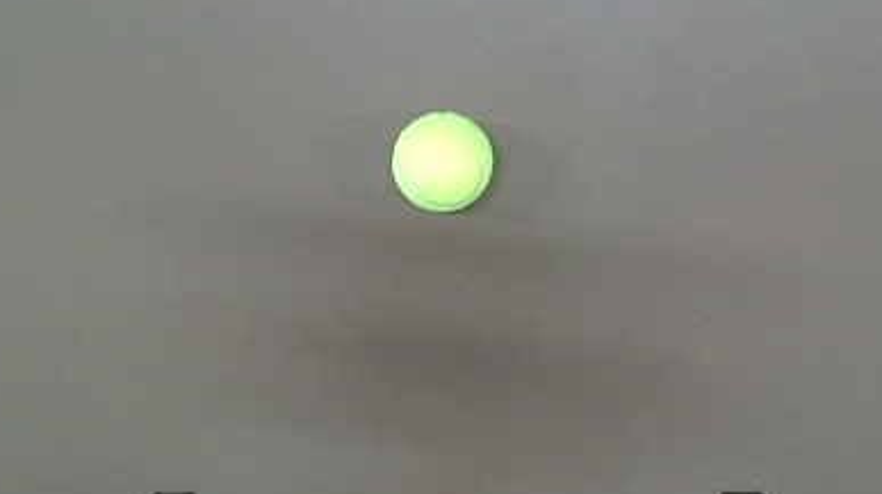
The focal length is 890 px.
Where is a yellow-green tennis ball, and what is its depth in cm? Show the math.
Location: (443, 151)
Endpoints: (393, 161), (493, 161)
Size in the image = 493 - 393 = 100 px
Actual size ≈ 6.5 cm
Distance = focal length · actual size / size in the image = 890 · 6.5 / 100 = 57.9 cm
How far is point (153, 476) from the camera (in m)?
0.66
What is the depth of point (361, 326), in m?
0.64
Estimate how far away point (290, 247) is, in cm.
63.0
